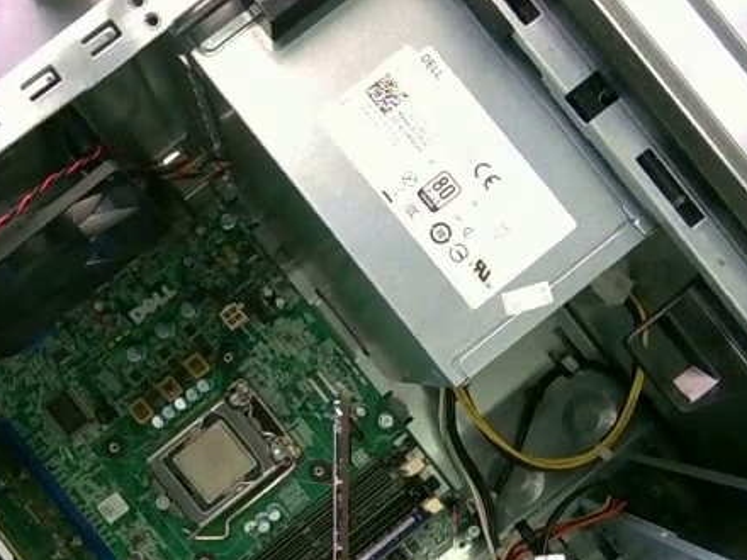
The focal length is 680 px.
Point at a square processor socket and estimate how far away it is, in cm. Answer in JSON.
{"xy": [233, 452], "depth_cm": 34.2}
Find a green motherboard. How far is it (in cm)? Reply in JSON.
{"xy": [143, 452], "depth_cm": 34.6}
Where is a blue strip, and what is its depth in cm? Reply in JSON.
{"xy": [7, 433], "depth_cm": 33.9}
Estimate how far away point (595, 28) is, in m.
0.195
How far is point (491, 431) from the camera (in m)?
0.324
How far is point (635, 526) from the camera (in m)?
0.296
